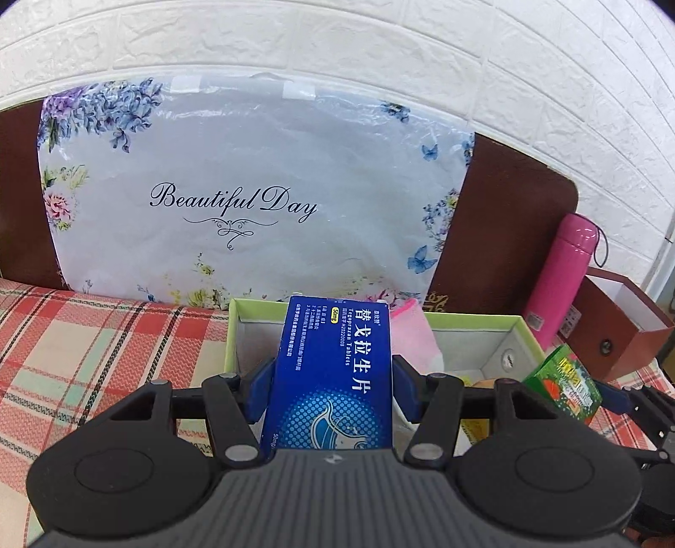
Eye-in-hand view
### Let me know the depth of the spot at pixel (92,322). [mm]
Roughly 281mm

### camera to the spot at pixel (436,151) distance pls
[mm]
Roughly 288mm

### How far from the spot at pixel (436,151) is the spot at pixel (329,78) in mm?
Roughly 130mm

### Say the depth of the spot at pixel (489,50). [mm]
Roughly 243mm

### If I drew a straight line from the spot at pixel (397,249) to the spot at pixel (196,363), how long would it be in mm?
Roughly 244mm

